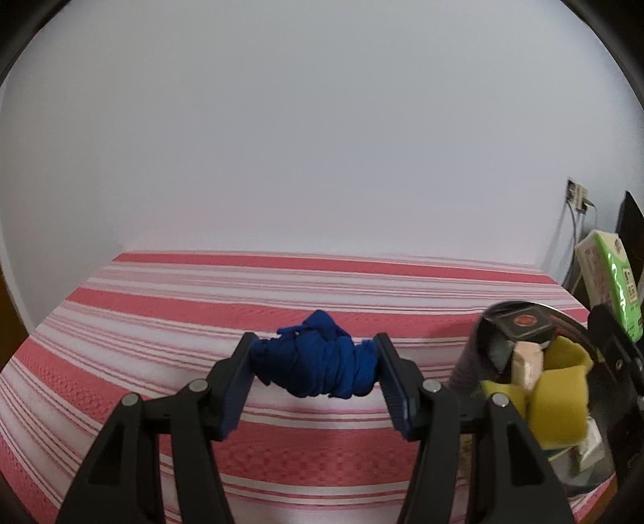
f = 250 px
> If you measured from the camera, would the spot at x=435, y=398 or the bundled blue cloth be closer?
The spot at x=435, y=398.
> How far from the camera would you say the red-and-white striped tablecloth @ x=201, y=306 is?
Around 13.0 in.
